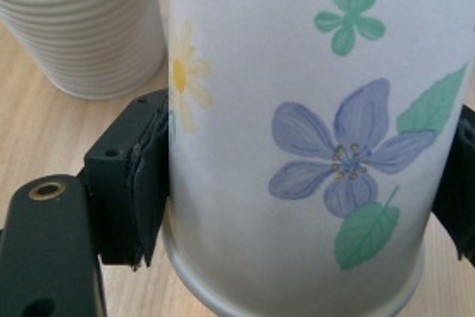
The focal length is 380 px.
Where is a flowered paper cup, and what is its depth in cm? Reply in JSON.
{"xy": [319, 111], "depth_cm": 5.8}
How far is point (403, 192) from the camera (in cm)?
6.8
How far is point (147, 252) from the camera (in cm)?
8.0
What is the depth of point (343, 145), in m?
0.061
